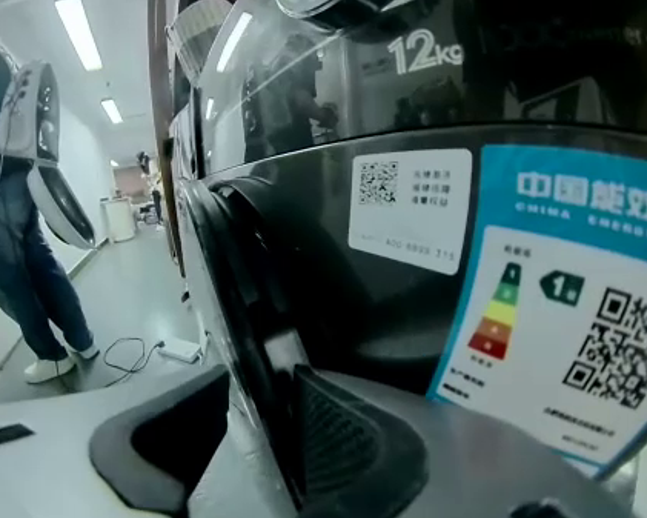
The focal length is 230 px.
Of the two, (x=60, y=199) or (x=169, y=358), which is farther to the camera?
(x=169, y=358)

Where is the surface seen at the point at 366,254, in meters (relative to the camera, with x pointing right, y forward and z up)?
(0.016, 0.087, 0.002)

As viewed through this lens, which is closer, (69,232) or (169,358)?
(69,232)

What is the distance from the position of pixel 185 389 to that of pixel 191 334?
1192mm

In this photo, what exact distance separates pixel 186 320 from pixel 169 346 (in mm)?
248

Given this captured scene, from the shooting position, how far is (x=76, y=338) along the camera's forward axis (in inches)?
27.31

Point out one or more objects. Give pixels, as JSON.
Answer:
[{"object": "door", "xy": [235, 248]}, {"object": "paper energy label", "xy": [587, 311]}]

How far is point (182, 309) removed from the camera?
1231mm

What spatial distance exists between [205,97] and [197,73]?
0.908 meters

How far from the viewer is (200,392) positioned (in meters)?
0.068

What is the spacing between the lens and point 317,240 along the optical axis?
0.113 metres

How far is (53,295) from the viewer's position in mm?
575

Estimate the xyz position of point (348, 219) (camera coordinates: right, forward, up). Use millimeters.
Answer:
(11, 106, 18)

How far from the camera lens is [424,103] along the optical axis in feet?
0.188

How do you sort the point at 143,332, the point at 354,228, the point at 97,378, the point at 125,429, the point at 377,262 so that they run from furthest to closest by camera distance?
the point at 143,332, the point at 97,378, the point at 354,228, the point at 377,262, the point at 125,429

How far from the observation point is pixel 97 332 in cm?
92.9

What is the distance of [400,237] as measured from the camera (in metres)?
0.076

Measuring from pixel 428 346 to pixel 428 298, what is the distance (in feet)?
0.054
